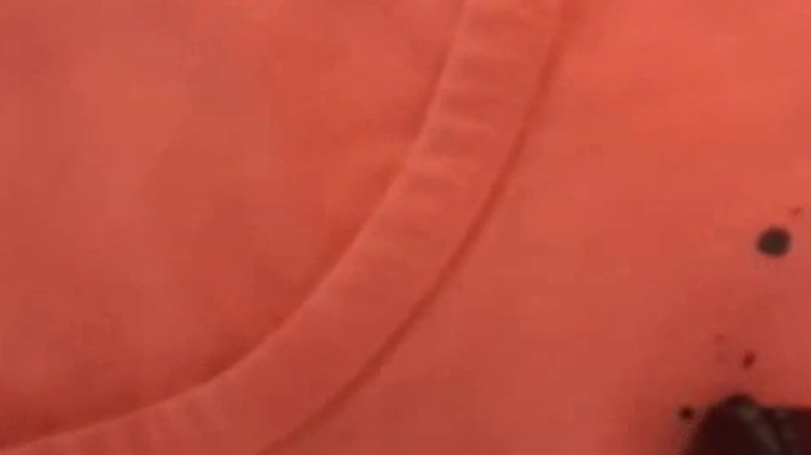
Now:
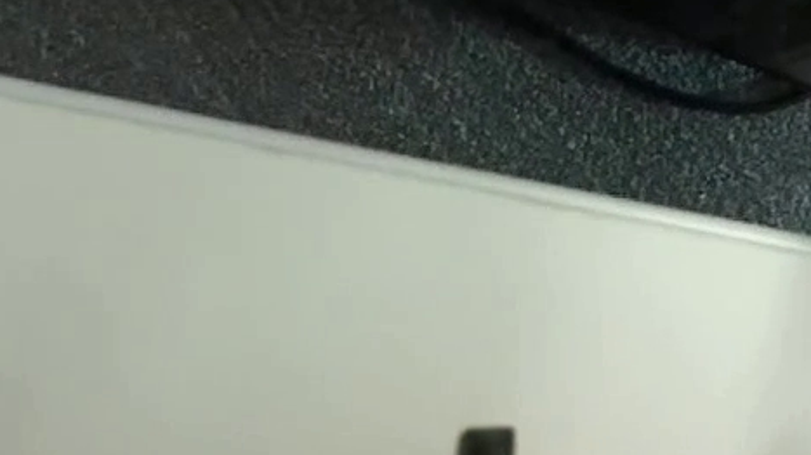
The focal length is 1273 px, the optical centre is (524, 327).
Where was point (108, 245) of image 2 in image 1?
out of view
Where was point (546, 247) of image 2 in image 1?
out of view
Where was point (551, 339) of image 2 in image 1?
out of view
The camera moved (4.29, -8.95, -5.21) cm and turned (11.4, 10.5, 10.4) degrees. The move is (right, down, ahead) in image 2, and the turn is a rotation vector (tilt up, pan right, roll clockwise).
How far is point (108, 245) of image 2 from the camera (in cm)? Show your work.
Same point in image 1: out of view, so can't triangulate
Depth by eye ≈ 20.6 cm
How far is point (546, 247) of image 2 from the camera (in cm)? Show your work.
Same point in image 1: out of view, so can't triangulate
Depth by eye ≈ 21.1 cm
